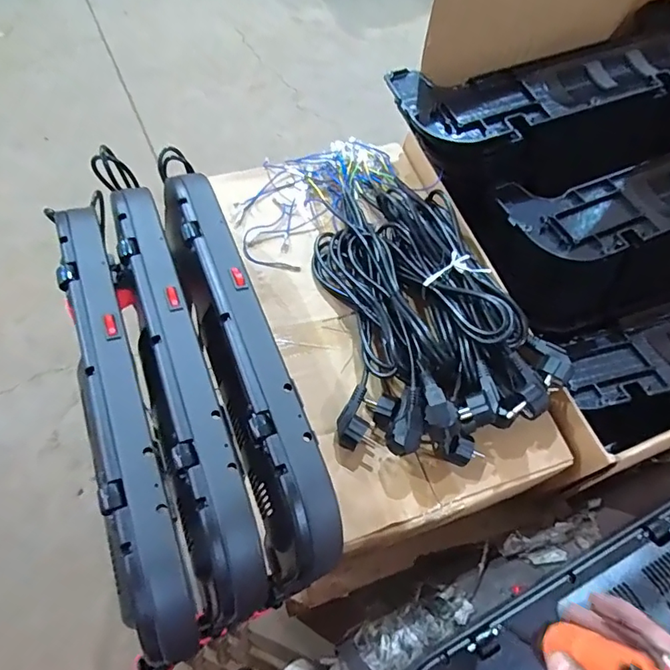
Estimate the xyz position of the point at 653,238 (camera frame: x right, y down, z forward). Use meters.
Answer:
(0.426, -0.130, 0.663)

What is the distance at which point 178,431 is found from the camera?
43.3 centimetres

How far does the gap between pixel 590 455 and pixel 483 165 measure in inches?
16.12

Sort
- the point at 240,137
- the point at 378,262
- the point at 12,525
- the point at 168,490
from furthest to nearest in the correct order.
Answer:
the point at 240,137 → the point at 12,525 → the point at 378,262 → the point at 168,490

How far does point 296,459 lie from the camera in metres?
0.43

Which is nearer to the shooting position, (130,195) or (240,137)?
(130,195)

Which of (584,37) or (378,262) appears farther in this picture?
(584,37)

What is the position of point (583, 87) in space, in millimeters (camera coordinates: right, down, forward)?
(358, -357, 715)

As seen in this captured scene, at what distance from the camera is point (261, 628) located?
1244 millimetres

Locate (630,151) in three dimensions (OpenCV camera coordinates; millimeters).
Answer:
(478, -296, 802)

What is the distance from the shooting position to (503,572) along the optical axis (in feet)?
1.89

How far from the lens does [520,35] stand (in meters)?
0.70

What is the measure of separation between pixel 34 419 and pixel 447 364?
1.42 m

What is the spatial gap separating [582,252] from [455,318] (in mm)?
214

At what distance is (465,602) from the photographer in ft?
1.80

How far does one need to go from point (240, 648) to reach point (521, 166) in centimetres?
126.1

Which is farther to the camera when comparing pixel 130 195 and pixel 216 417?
pixel 130 195

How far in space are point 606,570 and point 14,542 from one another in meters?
1.50

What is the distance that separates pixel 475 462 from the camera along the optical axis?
563mm

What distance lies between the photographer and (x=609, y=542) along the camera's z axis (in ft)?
1.83

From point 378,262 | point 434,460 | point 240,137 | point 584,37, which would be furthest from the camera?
point 240,137

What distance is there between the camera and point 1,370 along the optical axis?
5.299 feet

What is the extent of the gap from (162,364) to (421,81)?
538mm
